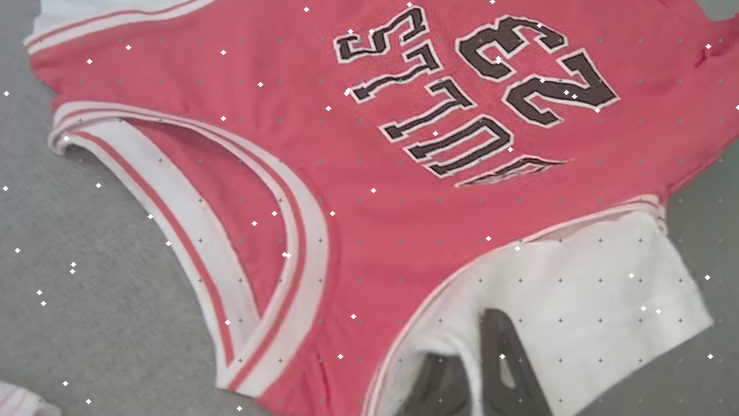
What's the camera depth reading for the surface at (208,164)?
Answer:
261 millimetres
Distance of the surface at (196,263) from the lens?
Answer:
229 millimetres
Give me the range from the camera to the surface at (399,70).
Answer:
308 millimetres
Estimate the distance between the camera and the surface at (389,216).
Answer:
243 millimetres
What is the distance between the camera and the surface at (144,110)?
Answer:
276 millimetres
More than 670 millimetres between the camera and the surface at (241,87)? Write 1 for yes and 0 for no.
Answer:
0
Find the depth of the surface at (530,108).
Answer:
296 millimetres
